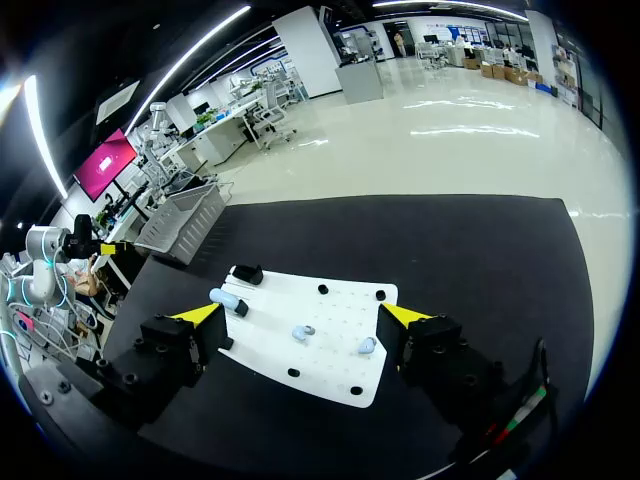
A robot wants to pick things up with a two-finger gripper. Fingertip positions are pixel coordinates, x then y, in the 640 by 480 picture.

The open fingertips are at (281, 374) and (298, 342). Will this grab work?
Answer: No

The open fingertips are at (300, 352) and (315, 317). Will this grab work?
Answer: Yes

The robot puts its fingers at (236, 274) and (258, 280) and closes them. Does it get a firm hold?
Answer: No

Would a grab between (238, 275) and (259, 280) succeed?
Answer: No

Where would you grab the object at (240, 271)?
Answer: [[242, 290], [254, 265]]

